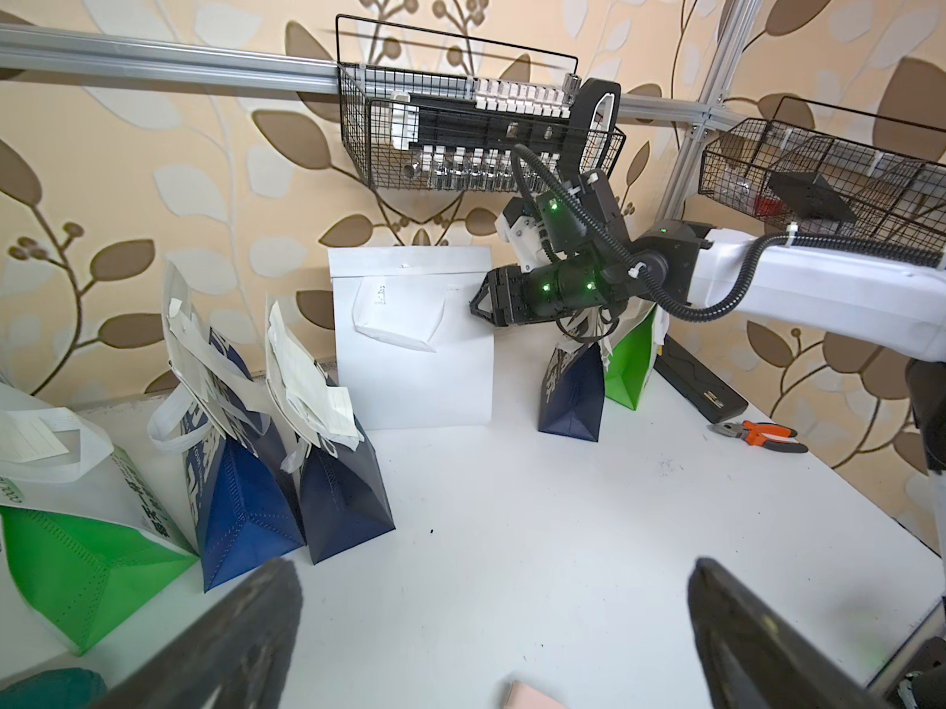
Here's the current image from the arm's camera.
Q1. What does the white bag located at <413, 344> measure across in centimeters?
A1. It's about 22.2cm across.

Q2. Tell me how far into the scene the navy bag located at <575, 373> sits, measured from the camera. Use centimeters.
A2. About 59.7cm.

